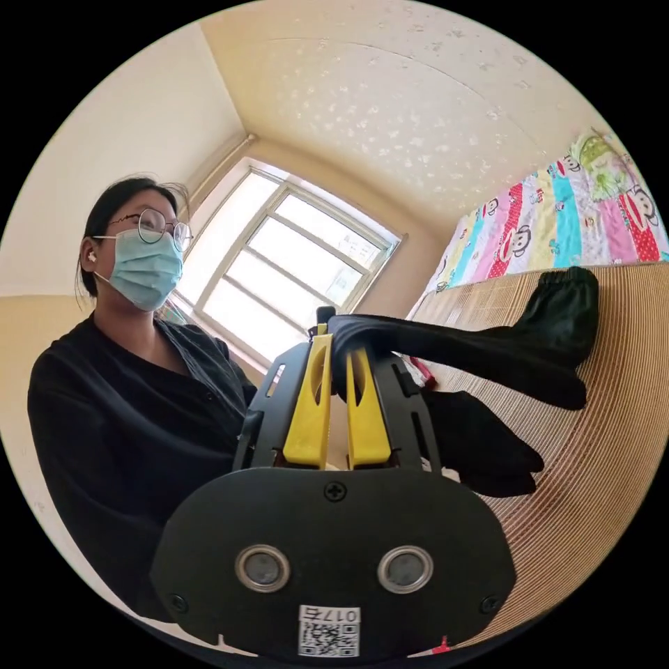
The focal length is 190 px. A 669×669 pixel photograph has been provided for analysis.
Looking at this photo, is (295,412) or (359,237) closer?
(295,412)

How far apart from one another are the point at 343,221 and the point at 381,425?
7.530ft

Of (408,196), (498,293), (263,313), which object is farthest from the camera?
(263,313)

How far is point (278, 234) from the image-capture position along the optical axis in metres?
1.952

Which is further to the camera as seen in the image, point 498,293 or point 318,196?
point 318,196

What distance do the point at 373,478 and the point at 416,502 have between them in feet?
0.047

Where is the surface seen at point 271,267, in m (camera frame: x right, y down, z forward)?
(-0.688, -0.791, 1.962)

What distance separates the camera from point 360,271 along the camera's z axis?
76.52 inches

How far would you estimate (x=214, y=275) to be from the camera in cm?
194.7

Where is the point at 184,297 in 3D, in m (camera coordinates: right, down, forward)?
(-1.858, -0.540, 1.948)

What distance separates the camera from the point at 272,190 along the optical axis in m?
1.926

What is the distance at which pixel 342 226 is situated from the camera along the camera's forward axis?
1.956 meters

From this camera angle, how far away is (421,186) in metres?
1.237

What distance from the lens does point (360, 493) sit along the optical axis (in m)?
0.043

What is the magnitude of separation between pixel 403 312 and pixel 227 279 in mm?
1920

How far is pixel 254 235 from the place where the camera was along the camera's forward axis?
1.951 metres

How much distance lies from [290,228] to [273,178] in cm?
82.6

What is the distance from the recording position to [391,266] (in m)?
1.716

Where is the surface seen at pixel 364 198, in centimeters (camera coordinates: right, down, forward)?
(30.2, -144.6, 165.6)

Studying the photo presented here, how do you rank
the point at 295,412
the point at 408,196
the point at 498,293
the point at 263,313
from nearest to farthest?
the point at 295,412 < the point at 498,293 < the point at 408,196 < the point at 263,313

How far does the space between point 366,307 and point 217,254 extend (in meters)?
1.858

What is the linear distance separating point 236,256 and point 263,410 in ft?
7.855

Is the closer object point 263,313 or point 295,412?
point 295,412
